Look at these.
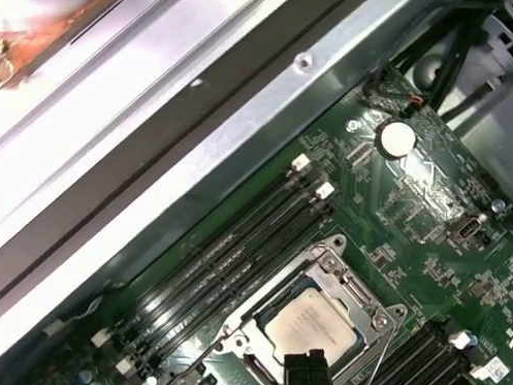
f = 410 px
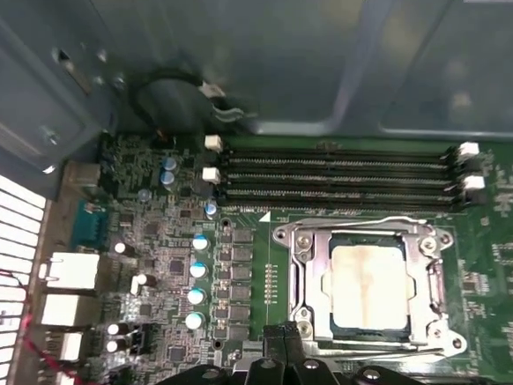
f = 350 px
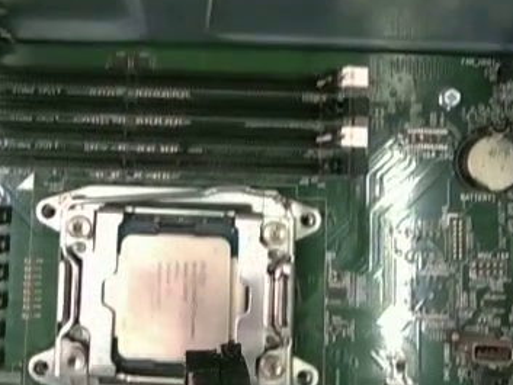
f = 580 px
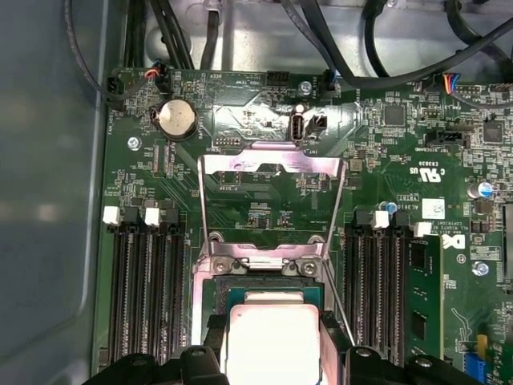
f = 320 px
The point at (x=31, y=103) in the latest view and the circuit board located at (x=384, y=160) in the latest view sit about 17.0 centimetres from each other.
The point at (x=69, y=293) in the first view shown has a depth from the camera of 9.4 centimetres.
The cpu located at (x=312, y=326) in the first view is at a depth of 23.0 centimetres.
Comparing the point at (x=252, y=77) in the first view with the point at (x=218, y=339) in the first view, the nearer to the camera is the point at (x=252, y=77) in the first view.
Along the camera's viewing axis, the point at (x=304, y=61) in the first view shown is 9.5 centimetres out.
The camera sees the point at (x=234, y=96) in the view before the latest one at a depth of 21.0 centimetres.
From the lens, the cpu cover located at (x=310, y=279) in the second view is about 18.6 centimetres away.
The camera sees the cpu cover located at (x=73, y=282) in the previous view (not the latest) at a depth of 20.0 centimetres.
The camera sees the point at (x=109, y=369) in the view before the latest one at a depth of 19.9 centimetres.
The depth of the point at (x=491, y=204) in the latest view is 17.5 centimetres.
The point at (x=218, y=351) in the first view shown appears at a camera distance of 23.9 centimetres.
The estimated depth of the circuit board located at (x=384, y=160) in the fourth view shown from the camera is 17.9 centimetres.
